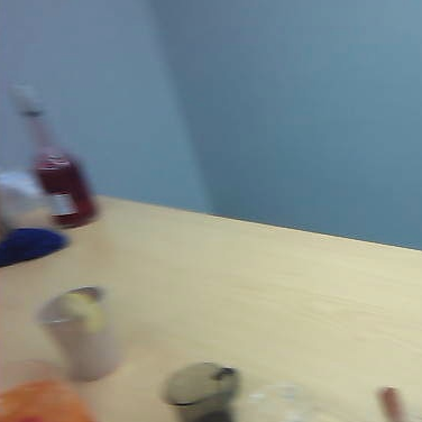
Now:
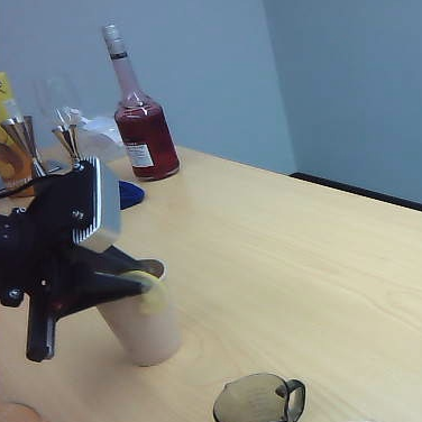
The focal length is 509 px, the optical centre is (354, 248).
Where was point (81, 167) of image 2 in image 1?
moved
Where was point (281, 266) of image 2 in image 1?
[207, 289]
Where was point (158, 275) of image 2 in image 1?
[96, 300]
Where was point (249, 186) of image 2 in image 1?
[171, 226]
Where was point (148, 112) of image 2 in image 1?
[69, 164]
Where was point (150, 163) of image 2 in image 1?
[73, 210]
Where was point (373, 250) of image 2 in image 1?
[287, 269]
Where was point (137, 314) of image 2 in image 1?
[83, 331]
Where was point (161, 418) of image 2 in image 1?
[110, 416]
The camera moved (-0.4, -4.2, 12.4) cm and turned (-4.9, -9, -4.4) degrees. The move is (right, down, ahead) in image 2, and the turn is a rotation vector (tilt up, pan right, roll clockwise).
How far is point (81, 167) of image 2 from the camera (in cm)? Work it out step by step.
Match in image 1: it moved, so can't triangulate
Depth by eye ~ 38.6 cm
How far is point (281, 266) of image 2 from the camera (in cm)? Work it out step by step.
Match in image 1: (207, 289)
Lens distortion: small
Corrected for the turn = (207, 289) rotated by (4.9, 9, 4.4) degrees = (290, 237)
Disparity in y = 237 - 266 = -29 px
Pixels from centre = 237 - 248 = -11 px
Depth = (focal length * move down - pixels from centre * move ahead) / disparity = (509 * (-4.2) - (-11) * 12.4) / (-29) = (-2137.8 - (-136.4)) / (-29) = -2001.4 / (-29) = 69.0 cm
